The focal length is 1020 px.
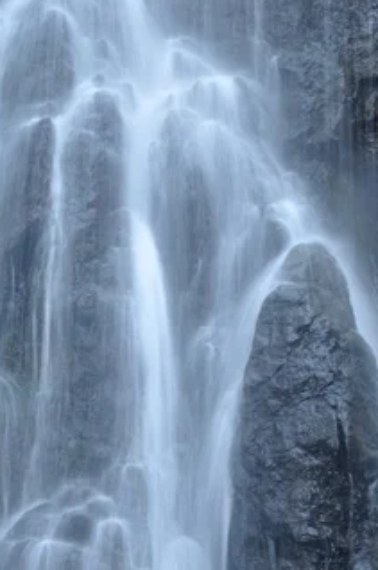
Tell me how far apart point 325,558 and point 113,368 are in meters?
4.57

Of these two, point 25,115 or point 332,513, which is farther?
point 25,115

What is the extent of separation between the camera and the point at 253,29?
22.0 metres

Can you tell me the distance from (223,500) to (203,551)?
29.7 inches

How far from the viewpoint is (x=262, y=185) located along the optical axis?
1852 centimetres

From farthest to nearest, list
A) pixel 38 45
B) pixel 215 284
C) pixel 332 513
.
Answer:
pixel 38 45
pixel 215 284
pixel 332 513

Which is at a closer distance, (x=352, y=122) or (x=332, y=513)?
(x=332, y=513)

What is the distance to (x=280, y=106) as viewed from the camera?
2042 cm

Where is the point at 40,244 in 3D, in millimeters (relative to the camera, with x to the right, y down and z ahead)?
(-2460, -666, 16891)

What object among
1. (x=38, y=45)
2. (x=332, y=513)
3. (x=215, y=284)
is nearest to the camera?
(x=332, y=513)

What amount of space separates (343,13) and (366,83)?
1.95m

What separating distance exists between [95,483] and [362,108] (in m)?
8.78

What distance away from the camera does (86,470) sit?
15044mm

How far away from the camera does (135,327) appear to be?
52.7 ft

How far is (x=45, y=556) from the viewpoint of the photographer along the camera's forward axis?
13.4m

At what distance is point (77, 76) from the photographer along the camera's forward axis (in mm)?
20092

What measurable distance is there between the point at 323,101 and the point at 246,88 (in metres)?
1.59

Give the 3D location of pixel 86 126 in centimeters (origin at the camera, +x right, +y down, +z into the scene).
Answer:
(-181, -280, 1817)

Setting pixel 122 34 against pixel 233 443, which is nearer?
pixel 233 443

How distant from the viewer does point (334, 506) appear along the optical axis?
43.1 feet

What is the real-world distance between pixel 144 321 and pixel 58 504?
323 cm

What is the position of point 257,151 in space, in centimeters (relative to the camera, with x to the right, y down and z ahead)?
(125, -246, 1918)

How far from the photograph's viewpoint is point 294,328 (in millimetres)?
14092
